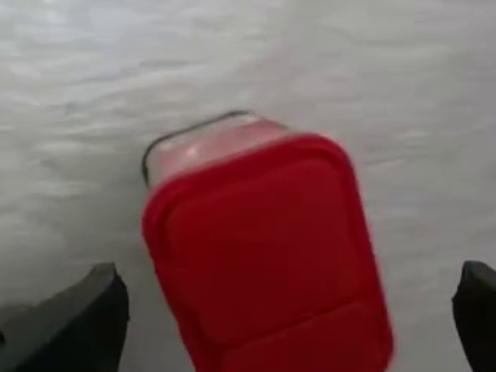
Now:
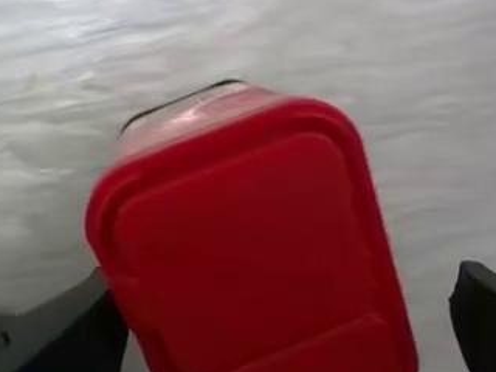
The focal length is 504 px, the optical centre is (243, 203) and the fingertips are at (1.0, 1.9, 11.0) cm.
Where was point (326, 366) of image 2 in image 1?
[319, 341]
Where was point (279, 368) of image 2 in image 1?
[283, 340]
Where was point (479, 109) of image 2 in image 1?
[450, 141]
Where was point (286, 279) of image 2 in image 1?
[292, 268]
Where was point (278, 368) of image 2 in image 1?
[281, 340]
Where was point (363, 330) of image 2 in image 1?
[351, 314]
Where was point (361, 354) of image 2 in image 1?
[347, 332]
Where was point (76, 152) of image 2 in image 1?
[104, 168]
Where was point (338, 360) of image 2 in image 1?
[328, 336]
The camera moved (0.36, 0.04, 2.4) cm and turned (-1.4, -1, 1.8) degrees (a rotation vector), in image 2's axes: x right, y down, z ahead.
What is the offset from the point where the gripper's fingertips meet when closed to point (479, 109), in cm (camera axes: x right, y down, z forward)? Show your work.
Same point in image 1: (450, 141)
Lens distortion: small
Without the rotation = (450, 141) rotated by (1.4, 1, -1.8) degrees = (459, 121)
Shift in x = 459 - 479 = -20 px
Pixels from centre = 459 - 243 = 216 px
Depth = (focal length × move right - pixels from centre × move ahead) / shift = (504 × 0.36 - 216 × 2.4) / (-20) = (181.44 - 518.4) / (-20) = -336.96 / (-20) = 16.8 cm
Right of the camera = (x - centre x) × depth / focal length = (479 - 243) × 16.8 / 504 = 7.9 cm
Down from the camera = (y - centre y) × depth / focal length = (109 - 203) × 16.8 / 504 = -3.1 cm
Offset = (right, down, depth) - fingertips = (7.9, -3.1, 16.8) - (1.0, 1.9, 11.0) = (6.9, -5.0, 5.8) cm
Between the fingers? no
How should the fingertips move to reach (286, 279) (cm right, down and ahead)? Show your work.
Same point in image 1: (292, 268)
Lens distortion: too large to triangulate
Depth ≈ 8.6 cm
Right of the camera = (x - centre x) × depth / focal length = (286 - 243) × 8.6 / 504 = 0.7 cm
Down from the camera = (y - centre y) × depth / focal length = (279 - 203) × 8.6 / 504 = 1.3 cm
Offset = (right, down, depth) - fingertips = (0.7, 1.3, 8.6) - (1.0, 1.9, 11.0) = (-0.3, -0.6, -2.4) cm
Between the fingers? maybe
